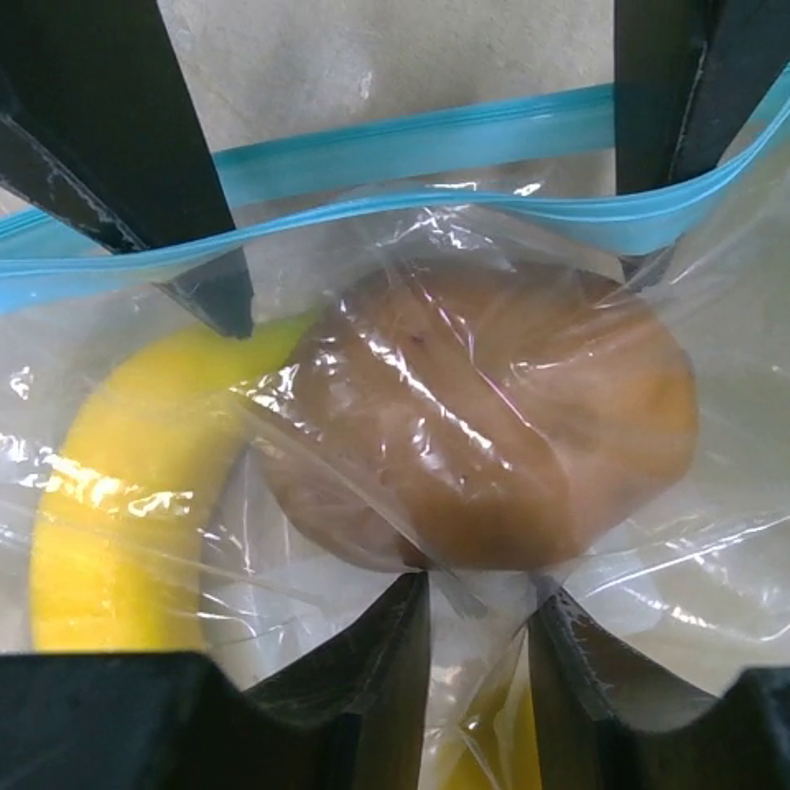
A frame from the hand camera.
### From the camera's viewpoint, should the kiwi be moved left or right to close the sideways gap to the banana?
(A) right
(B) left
B

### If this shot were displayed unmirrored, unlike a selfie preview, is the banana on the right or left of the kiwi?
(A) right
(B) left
B

